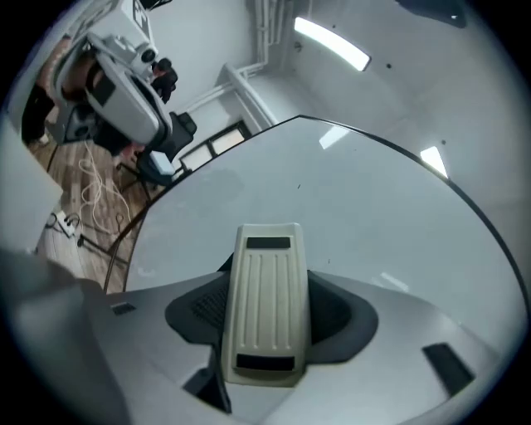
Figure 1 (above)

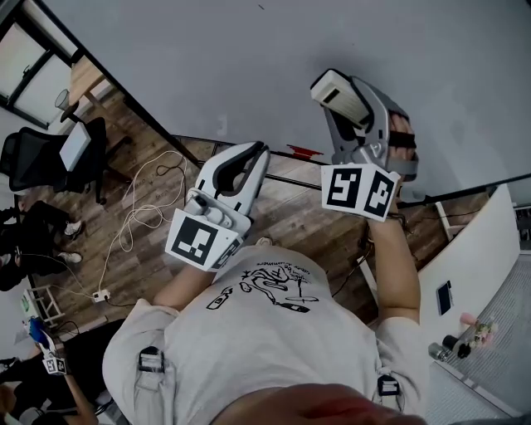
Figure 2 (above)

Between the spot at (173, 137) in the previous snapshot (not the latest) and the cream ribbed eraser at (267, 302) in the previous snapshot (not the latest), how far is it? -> 2072 millimetres
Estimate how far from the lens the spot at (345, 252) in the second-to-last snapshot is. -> 117 millimetres
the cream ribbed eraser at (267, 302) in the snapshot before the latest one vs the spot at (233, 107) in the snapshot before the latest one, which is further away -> the spot at (233, 107) in the snapshot before the latest one
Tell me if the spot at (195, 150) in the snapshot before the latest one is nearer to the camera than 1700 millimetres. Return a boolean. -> false
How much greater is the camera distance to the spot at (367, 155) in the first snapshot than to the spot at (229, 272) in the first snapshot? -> 115 millimetres
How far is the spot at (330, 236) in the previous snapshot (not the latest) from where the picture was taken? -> 133 millimetres
